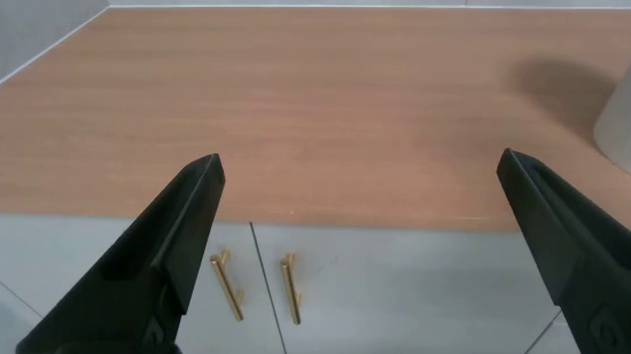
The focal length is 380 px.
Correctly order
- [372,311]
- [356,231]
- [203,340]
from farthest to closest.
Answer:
[203,340]
[372,311]
[356,231]

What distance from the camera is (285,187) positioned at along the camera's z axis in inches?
15.91

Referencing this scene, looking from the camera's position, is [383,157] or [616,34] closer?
[383,157]

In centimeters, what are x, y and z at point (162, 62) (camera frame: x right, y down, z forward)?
(-25.7, -19.3, 64.6)

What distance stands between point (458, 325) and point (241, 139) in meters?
0.432

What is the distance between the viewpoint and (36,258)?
49.6 cm

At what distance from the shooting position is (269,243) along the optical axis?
439 mm

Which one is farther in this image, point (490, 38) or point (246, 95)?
point (490, 38)

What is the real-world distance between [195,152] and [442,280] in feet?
1.135

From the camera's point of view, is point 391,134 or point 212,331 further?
point 212,331

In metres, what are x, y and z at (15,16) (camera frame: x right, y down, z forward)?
(-0.495, -0.266, 0.646)

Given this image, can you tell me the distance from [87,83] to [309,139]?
38.0 centimetres

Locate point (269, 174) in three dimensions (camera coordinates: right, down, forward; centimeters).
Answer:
(-5.1, -0.2, 41.9)

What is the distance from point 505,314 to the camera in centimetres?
53.0

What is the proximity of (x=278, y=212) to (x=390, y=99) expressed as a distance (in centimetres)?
25.9

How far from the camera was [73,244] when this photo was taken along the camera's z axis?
1.517ft

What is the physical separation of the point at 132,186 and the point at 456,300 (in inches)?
17.14

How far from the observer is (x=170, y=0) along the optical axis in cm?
85.7

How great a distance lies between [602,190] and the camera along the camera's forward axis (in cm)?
38.6

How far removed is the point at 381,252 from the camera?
435 millimetres

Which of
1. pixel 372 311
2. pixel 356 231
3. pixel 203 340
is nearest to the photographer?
pixel 356 231

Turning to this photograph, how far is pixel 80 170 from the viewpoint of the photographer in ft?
1.445

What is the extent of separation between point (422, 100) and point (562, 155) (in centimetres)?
19.3
